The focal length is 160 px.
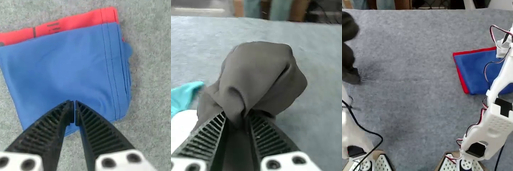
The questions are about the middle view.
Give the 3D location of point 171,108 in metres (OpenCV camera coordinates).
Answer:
(-0.186, 0.051, 0.348)

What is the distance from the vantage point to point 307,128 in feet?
1.08

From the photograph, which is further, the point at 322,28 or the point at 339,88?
the point at 322,28

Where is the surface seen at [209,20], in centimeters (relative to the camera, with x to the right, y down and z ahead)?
(-13.1, -18.1, 44.2)

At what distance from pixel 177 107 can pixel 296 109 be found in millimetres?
259

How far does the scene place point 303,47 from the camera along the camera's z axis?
1.290 feet

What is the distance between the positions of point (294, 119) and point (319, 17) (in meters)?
1.25

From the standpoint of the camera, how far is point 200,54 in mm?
406

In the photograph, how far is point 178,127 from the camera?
325 mm

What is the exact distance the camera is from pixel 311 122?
334 millimetres

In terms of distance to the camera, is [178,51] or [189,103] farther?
[178,51]

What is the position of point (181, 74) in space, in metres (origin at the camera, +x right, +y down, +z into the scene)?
(-0.185, -0.026, 0.390)

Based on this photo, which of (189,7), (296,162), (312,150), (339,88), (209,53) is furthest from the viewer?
(189,7)

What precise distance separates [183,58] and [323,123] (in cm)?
35.9

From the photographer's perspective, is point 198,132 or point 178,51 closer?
point 198,132

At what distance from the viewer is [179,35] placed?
16.98 inches

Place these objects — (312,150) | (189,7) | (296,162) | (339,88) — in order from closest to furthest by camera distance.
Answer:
1. (296,162)
2. (312,150)
3. (339,88)
4. (189,7)

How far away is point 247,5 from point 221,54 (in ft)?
2.25

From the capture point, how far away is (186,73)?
0.39 meters

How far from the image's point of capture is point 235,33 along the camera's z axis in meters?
0.42

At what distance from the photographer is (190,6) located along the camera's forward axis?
4.543 feet

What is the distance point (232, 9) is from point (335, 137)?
1326mm

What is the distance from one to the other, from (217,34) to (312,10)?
3.865 ft
